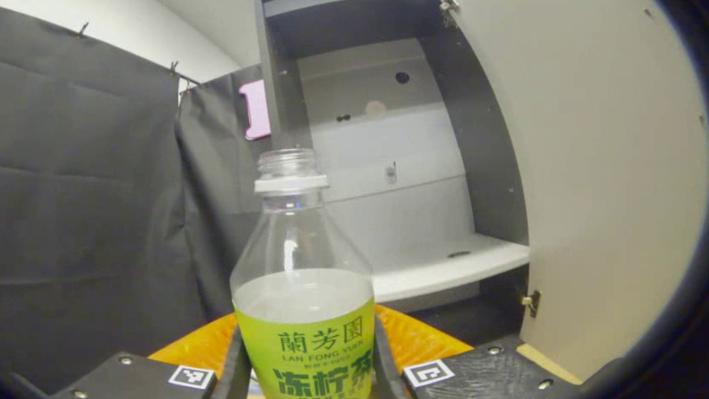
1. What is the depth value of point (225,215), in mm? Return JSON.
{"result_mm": 1042}
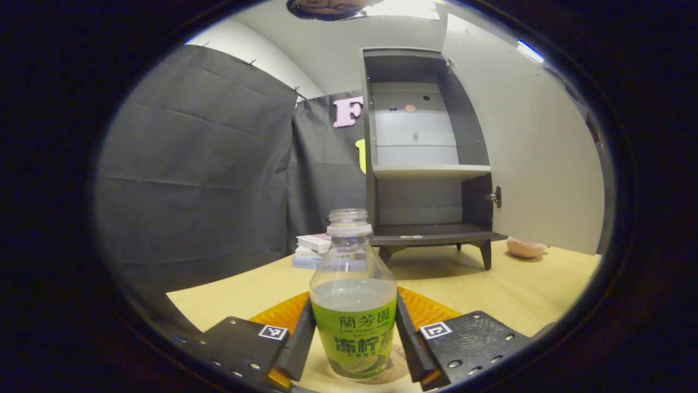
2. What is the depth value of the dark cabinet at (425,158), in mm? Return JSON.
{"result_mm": 713}
